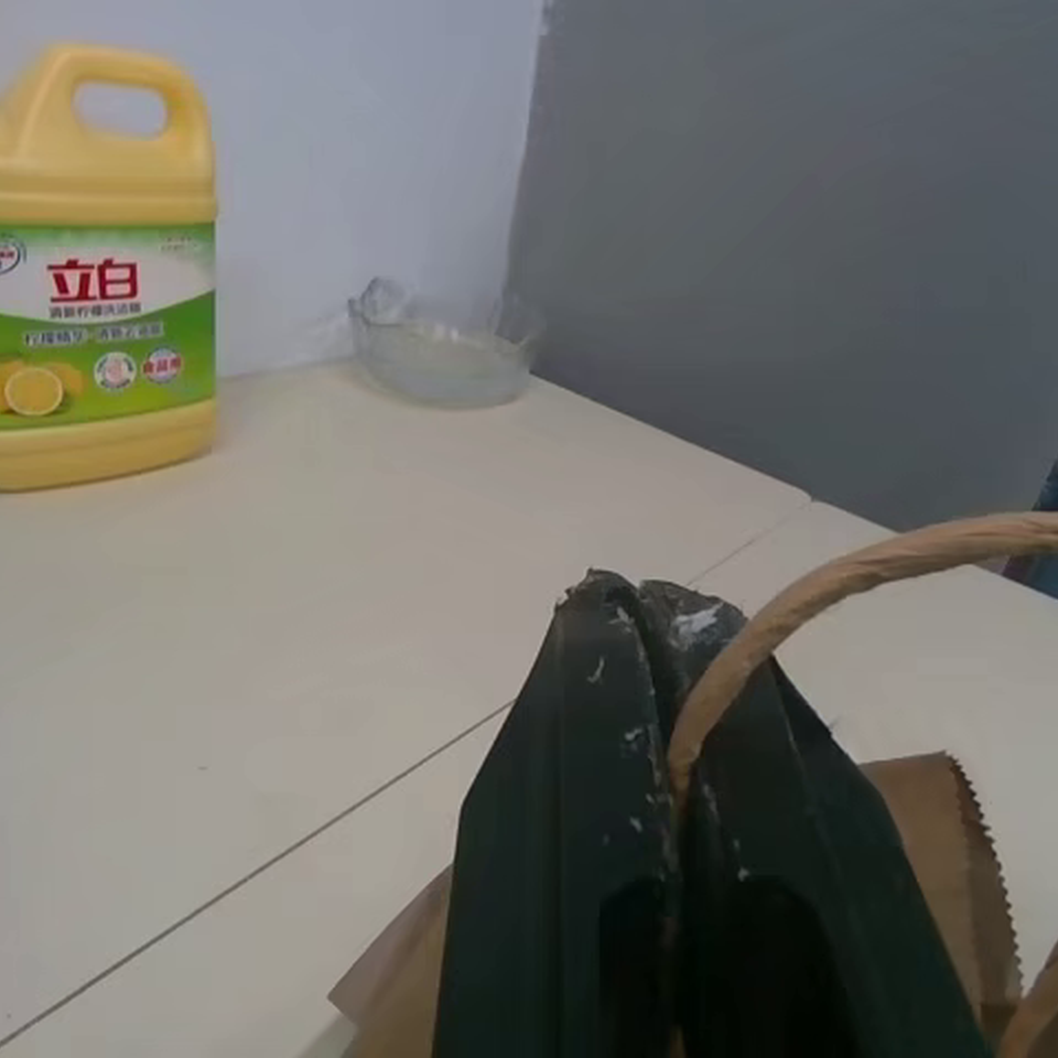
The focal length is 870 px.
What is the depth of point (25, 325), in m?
0.426
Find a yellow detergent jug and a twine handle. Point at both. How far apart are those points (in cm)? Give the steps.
Yellow detergent jug: at (54, 263), depth ≈ 42.3 cm
Twine handle: at (962, 552), depth ≈ 6.7 cm
Offset across the image ≈ 31.2 cm
Depth offset = 42.3 - 6.7 = 35.6 cm
Total distance = √(offset across the image² + depth offset²) = √(31.2² + 35.6²) = 47.3 cm
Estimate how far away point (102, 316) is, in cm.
44.9
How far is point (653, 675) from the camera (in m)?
0.073
